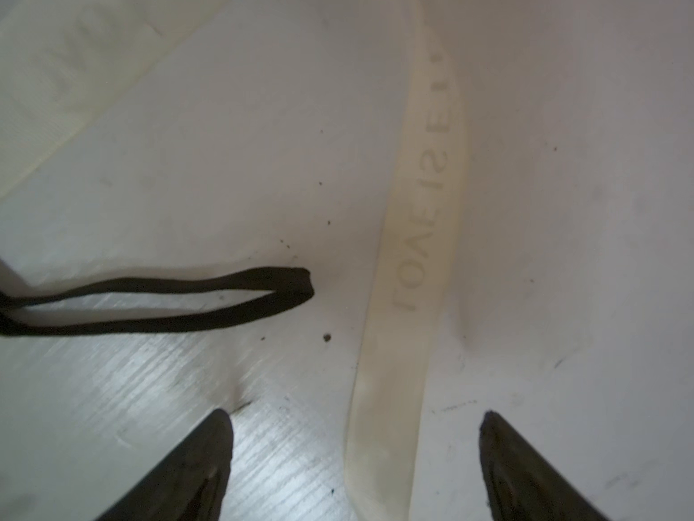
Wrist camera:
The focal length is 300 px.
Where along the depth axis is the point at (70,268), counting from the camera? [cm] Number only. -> 9.0
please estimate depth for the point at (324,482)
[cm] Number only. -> 11.6
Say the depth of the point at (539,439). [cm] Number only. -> 12.9
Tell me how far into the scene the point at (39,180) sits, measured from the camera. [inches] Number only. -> 3.3
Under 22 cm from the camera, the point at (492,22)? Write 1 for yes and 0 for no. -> 1
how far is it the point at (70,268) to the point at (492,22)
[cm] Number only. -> 14.9
